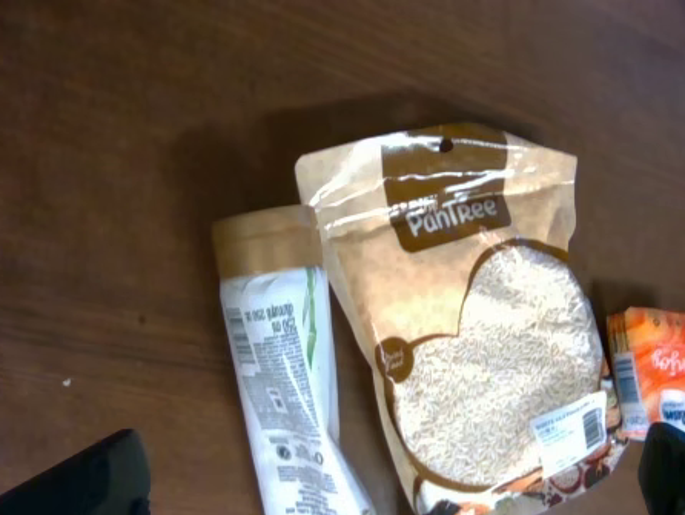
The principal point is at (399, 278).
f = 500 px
how far is the brown rice pouch from the camera along each axis (x right, y down, z forward)? give three numbers in centimetres.
[2.5, -4.2, 27.1]
